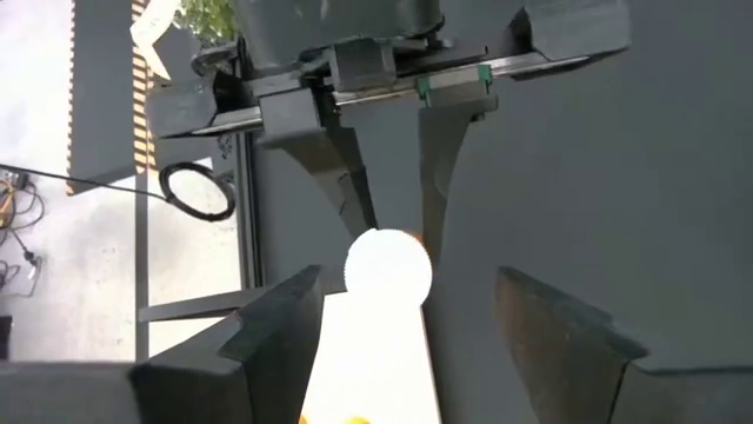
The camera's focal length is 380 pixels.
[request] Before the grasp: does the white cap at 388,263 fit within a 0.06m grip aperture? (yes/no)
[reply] yes
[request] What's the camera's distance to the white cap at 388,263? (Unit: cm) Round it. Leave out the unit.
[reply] 11
